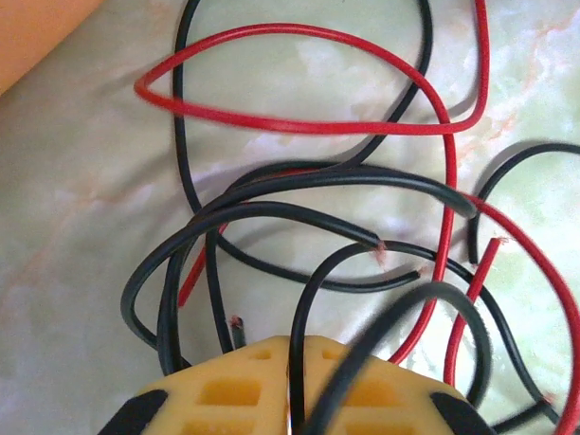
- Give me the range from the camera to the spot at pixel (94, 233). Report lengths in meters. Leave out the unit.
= 0.12
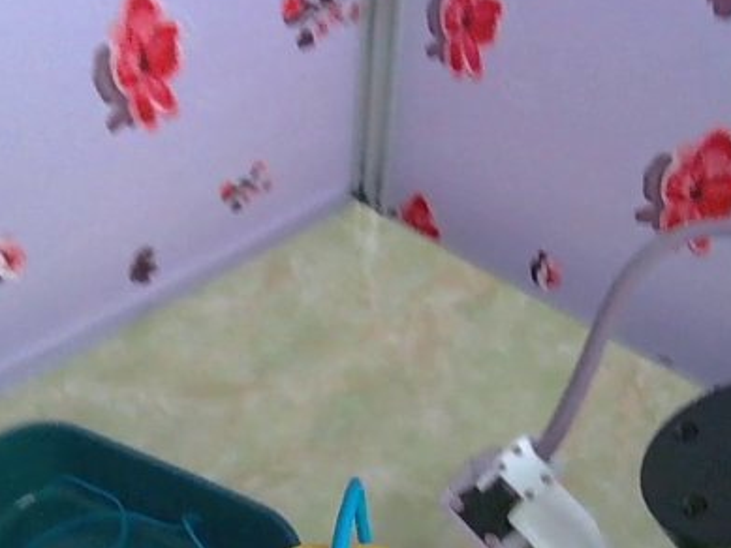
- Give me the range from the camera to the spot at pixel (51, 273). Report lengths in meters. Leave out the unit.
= 0.64
